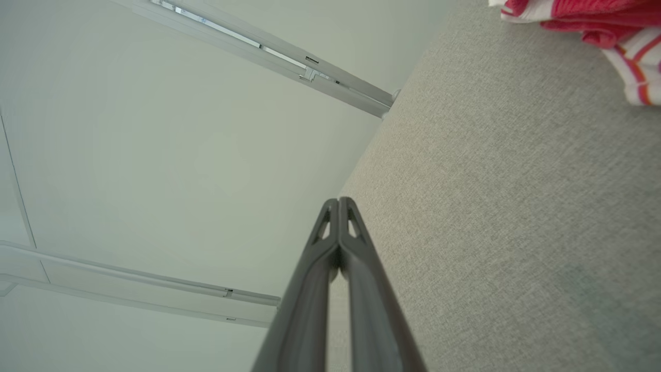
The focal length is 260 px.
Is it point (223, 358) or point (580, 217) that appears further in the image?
point (223, 358)

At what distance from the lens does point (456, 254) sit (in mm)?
184

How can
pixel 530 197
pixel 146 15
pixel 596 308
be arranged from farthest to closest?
1. pixel 146 15
2. pixel 530 197
3. pixel 596 308

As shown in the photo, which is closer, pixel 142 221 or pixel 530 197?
pixel 530 197

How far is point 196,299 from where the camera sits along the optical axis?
3.202 ft

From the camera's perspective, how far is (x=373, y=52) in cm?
57.0

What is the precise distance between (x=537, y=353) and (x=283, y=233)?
79.5 cm

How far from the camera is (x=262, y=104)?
2.076 ft

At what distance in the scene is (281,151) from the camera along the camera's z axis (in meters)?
0.703

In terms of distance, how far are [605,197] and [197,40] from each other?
27.23 inches

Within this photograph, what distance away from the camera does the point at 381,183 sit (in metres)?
0.322

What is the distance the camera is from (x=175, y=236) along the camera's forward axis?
2.762ft

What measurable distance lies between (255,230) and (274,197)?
157 mm

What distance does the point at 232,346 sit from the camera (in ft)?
3.051

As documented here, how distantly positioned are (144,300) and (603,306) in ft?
4.091

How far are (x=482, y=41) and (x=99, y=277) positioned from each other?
4.107 ft

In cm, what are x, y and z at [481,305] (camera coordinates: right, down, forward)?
(9.5, 7.5, 15.7)

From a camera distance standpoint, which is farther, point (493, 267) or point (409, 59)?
point (409, 59)

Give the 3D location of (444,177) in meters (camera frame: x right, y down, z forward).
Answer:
(0.099, -0.006, 0.219)

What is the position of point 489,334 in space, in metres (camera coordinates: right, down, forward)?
(0.095, 0.088, 0.148)

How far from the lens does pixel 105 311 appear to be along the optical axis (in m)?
0.856

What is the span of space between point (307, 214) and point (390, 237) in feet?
1.905

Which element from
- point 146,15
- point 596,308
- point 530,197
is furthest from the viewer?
point 146,15
